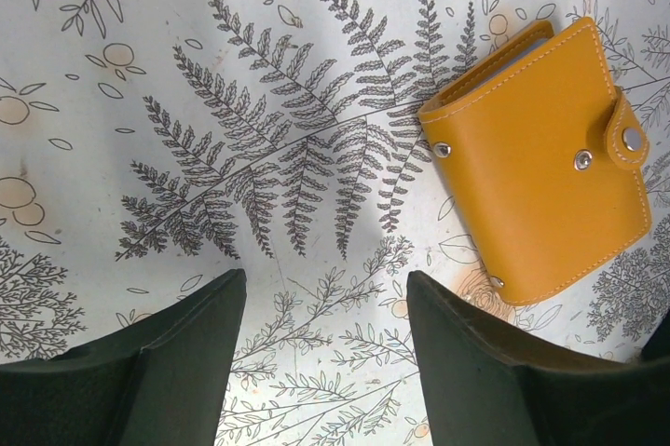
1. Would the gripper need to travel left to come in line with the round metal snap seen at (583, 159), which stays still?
no
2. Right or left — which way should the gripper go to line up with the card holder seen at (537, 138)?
right
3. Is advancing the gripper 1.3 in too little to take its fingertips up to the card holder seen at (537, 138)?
yes
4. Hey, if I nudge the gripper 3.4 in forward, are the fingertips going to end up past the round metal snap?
yes
